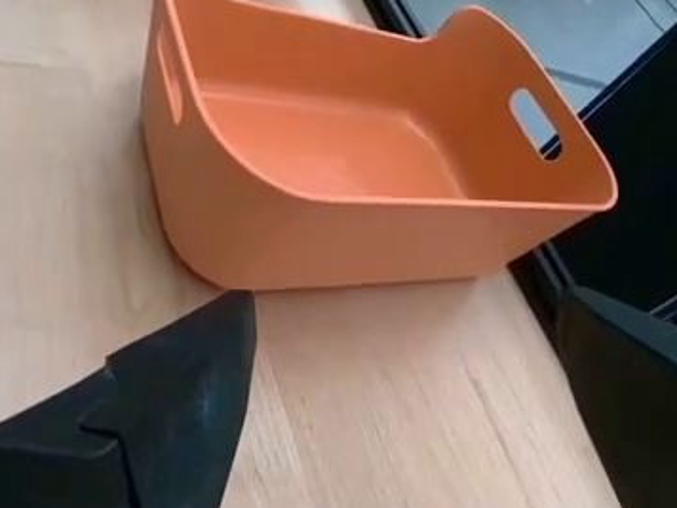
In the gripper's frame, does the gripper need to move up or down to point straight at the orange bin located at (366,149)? Down.
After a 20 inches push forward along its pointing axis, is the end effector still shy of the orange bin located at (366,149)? No.
